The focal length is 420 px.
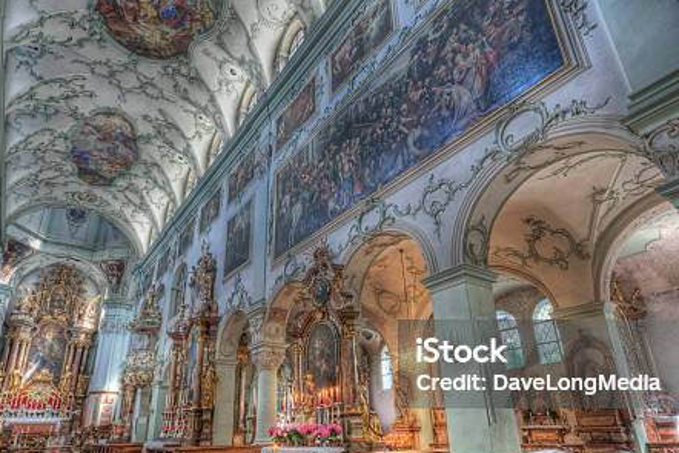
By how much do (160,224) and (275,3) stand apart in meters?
13.6

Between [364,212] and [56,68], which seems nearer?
[364,212]

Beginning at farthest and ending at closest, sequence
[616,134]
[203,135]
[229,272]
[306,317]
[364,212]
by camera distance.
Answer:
[203,135]
[229,272]
[306,317]
[364,212]
[616,134]

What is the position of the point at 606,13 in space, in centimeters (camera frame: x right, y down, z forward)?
(301, -240, 521)

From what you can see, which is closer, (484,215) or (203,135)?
(484,215)

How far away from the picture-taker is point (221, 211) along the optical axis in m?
14.7

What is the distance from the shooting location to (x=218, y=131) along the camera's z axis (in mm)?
16563

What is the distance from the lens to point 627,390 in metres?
7.82

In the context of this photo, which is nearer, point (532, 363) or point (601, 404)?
point (601, 404)

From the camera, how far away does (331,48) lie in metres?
10.7

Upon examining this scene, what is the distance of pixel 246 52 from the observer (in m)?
14.1

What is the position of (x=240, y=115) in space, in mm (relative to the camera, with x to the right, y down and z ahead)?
(-3674, -3989, 15522)

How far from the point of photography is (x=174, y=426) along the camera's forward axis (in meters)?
12.3

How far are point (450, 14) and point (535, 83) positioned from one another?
97.3 inches

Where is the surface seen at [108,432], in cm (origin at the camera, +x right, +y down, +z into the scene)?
(-1090, 970, 1838)

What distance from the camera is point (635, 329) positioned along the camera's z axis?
1305 centimetres

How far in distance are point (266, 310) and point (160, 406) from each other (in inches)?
338

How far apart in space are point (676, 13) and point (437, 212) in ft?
11.0

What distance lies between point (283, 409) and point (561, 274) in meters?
7.80

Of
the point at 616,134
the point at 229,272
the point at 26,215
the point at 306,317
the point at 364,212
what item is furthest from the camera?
the point at 26,215

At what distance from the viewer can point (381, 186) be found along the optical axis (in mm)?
7816

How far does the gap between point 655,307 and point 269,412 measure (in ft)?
38.3

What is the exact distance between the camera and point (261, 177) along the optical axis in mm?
12398
